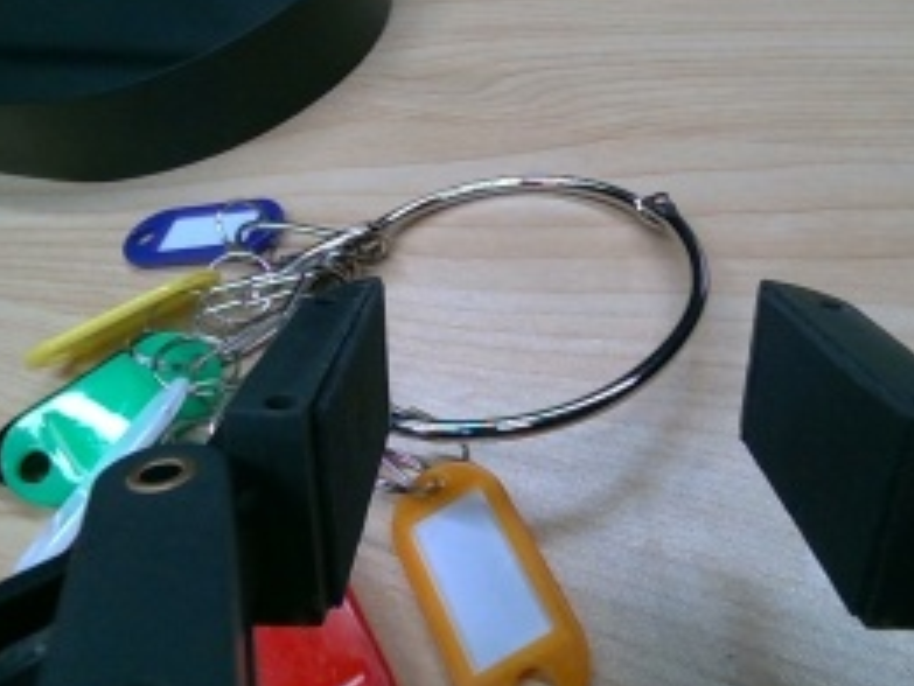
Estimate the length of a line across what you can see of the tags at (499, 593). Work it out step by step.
Actual size ≈ 2.0 cm
Opposite edges: (433, 627), (545, 571)
Apparent size = sqrt((545 - 433)^2 + (627 - 571)^2) = 125 px
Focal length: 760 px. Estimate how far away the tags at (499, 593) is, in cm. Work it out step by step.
Depth = focal length * actual size / apparent size = 760 * 2.0 / 125 = 12.2 cm
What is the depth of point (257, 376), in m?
0.080
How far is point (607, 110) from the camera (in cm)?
20.9
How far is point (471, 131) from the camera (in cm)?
21.4
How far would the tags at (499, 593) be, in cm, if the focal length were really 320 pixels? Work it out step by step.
Depth = focal length * actual size / apparent size = 320 * 2.0 / 125 = 5.1 cm
